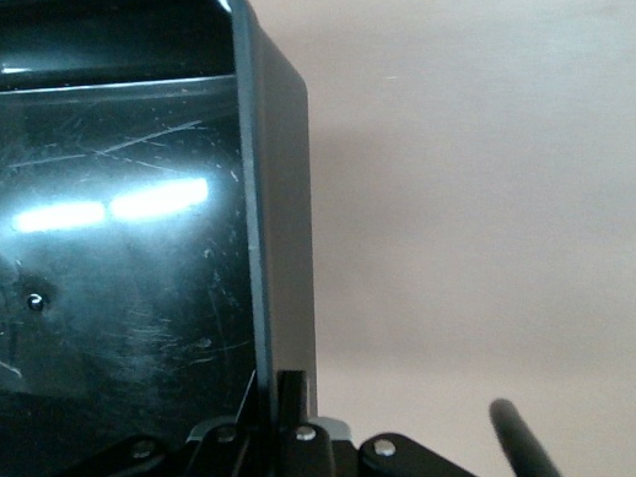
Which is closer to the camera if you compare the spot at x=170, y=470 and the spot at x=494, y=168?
the spot at x=170, y=470

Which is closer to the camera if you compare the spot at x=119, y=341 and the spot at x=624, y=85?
the spot at x=119, y=341

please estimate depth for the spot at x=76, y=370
0.234 m

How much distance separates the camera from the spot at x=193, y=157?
0.204 m

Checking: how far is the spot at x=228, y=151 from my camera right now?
0.204 m

